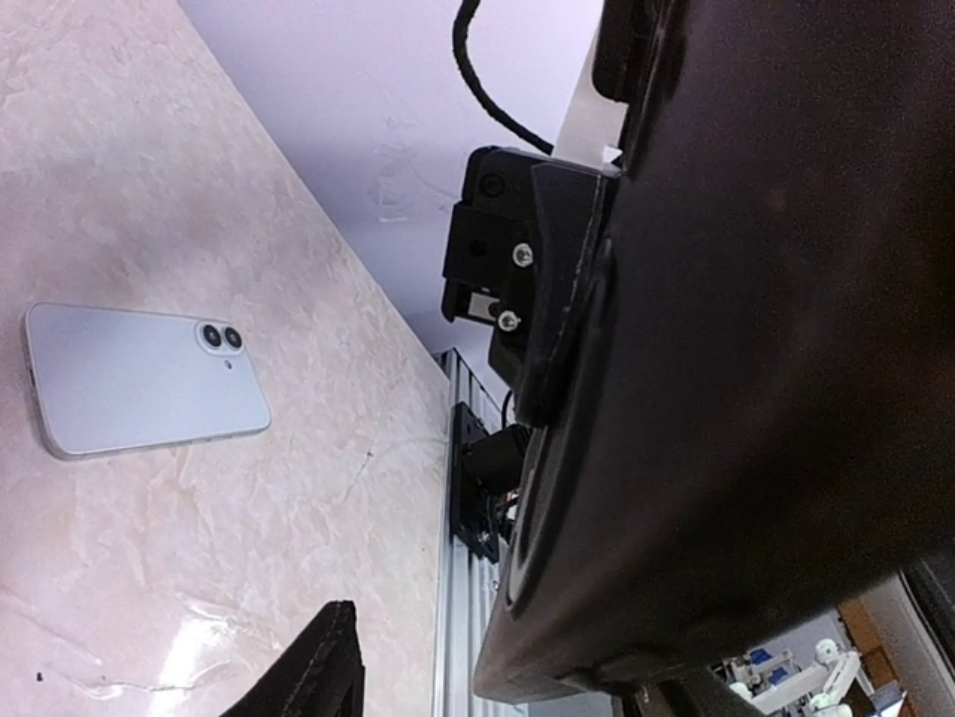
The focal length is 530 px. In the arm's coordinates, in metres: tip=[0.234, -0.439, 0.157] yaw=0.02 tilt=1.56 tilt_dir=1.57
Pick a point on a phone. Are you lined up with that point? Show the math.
Phone: pixel (124, 380)
Where the gripper would land if lowered vertically: (128, 707)
Error right in the picture: about -0.078 m
Error up in the picture: about 0.120 m
Picture right, in the arm's axes = (cos(yaw), sin(yaw)) = (cos(0.02), sin(0.02)) = (1.000, 0.020)
Picture up, in the arm's axes = (-sin(yaw), cos(yaw)) = (-0.020, 1.000)
Move = error right * picture right + error up * picture up = -0.078 * (1.000, 0.020) + 0.120 * (-0.020, 1.000) = (-0.080, 0.118) m
Goal = tip + move = (0.234, -0.439) + (-0.080, 0.118) = (0.154, -0.321) m
Distance to move = sqrt((-0.080)^2 + 0.118^2) = 0.143 m
Lined up (within 0.02 m)? 0.143 >= 0.02, so no
